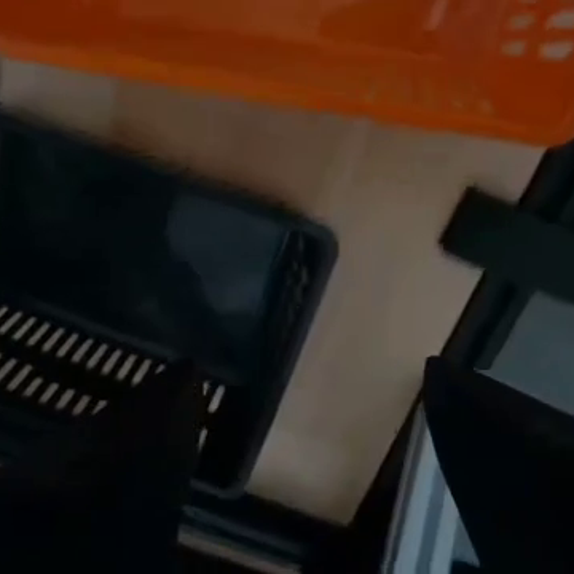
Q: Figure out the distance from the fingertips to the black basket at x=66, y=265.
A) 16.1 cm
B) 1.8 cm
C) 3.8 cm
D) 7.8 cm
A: A
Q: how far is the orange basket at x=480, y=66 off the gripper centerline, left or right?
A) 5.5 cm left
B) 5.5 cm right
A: B
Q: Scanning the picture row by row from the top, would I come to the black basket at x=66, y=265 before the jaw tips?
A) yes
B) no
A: A
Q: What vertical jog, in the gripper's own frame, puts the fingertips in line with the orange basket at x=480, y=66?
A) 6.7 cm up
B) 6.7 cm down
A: A
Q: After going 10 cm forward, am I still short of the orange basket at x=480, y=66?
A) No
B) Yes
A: A
